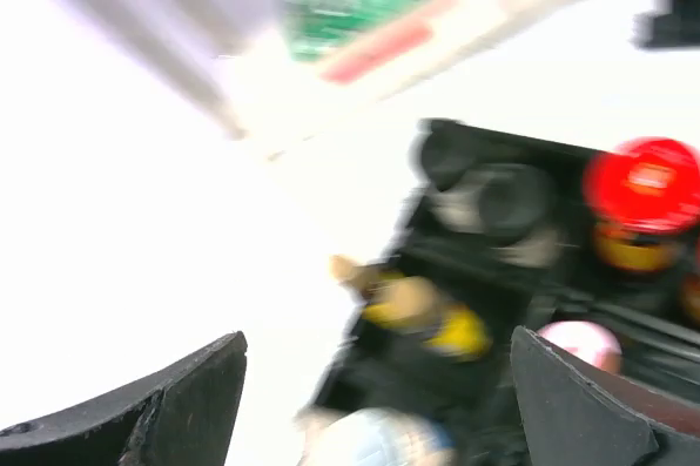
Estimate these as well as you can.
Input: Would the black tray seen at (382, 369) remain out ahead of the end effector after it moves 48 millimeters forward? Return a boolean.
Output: True
